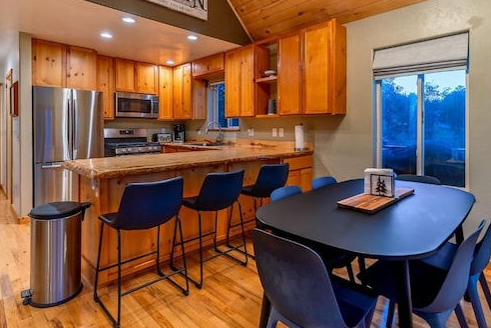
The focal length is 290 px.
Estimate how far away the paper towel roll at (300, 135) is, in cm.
372.3
